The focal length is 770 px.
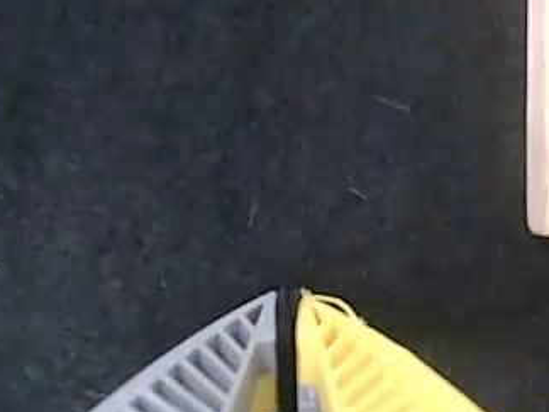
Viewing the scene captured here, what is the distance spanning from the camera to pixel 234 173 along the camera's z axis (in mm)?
136

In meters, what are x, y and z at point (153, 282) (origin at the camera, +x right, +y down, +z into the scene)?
(-0.021, 0.014, 0.139)

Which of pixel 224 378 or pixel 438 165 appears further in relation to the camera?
pixel 438 165

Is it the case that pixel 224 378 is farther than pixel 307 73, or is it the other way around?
pixel 307 73

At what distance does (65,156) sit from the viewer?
138 millimetres

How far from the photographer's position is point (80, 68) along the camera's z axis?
0.136m

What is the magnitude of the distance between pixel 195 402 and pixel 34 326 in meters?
0.050

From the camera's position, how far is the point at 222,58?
13.4cm

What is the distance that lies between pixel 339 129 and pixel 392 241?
2.2cm

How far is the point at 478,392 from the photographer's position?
13.5 cm

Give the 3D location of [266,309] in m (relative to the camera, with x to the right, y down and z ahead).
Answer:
(-0.001, 0.017, 0.125)

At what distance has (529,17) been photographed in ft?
0.419

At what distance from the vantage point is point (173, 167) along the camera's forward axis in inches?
5.37

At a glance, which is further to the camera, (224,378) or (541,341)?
(541,341)

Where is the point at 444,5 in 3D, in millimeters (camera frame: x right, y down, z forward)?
(29, -34, 129)

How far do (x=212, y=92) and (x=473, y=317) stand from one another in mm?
60

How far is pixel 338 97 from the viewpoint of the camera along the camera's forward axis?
13.3cm

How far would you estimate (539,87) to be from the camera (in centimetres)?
12.7

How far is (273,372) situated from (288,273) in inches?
0.81

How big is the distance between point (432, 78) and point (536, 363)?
0.053m
